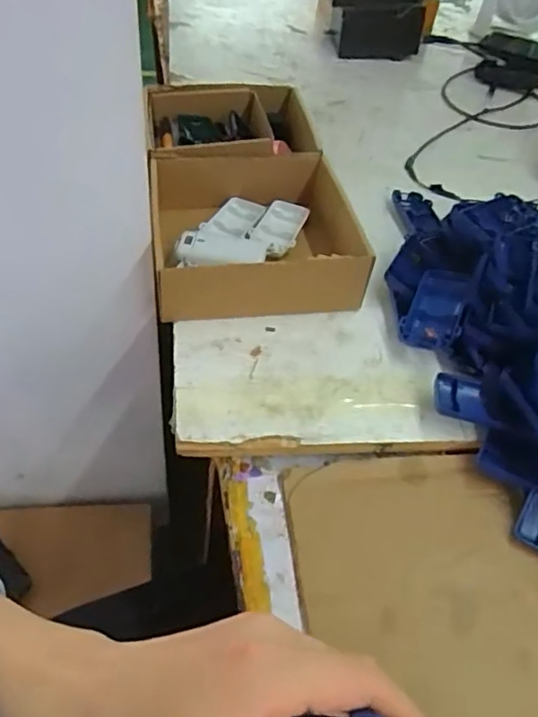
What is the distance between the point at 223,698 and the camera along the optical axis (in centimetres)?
21.4

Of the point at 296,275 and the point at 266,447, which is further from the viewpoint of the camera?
the point at 296,275

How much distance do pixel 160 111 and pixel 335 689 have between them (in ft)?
2.374

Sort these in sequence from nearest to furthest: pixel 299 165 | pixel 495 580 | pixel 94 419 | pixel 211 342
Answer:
1. pixel 495 580
2. pixel 211 342
3. pixel 299 165
4. pixel 94 419

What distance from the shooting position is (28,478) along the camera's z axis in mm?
815

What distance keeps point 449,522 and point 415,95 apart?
72.8cm

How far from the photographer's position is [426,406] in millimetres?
532

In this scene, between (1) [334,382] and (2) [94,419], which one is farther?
(2) [94,419]

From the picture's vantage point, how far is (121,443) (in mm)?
785

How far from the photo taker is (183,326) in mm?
565

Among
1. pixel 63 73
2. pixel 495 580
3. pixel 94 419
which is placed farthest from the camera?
pixel 94 419

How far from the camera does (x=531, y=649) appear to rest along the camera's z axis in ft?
1.408

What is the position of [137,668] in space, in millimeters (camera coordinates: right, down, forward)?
(-54, 122, 238)

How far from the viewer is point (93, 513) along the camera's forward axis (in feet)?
2.851

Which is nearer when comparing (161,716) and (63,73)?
(161,716)

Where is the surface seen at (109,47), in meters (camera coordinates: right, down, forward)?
(-0.112, -0.219, 0.386)

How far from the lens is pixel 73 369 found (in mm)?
654

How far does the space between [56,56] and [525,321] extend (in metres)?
0.424

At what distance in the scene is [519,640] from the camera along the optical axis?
433 mm

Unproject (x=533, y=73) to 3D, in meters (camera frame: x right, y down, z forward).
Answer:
(0.428, -0.472, 0.975)

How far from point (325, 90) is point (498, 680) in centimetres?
80.8

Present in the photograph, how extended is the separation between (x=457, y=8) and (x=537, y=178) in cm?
62.8

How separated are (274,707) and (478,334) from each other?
0.403 meters
